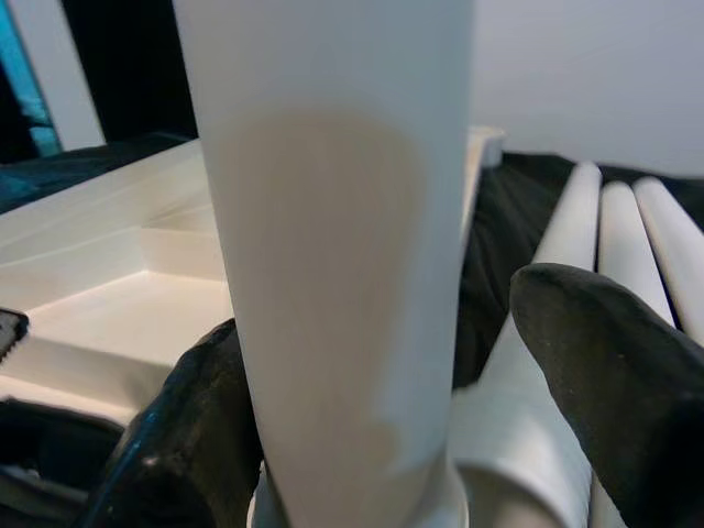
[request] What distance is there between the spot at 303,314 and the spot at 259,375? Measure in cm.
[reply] 1.3 cm
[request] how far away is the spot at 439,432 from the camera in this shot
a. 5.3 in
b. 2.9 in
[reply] b
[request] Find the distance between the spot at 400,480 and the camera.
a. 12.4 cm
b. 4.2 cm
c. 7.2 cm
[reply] c
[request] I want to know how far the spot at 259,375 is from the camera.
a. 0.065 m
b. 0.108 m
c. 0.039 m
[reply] a
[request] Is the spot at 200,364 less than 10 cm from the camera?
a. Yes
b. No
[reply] a
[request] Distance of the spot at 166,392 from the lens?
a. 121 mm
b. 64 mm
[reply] b
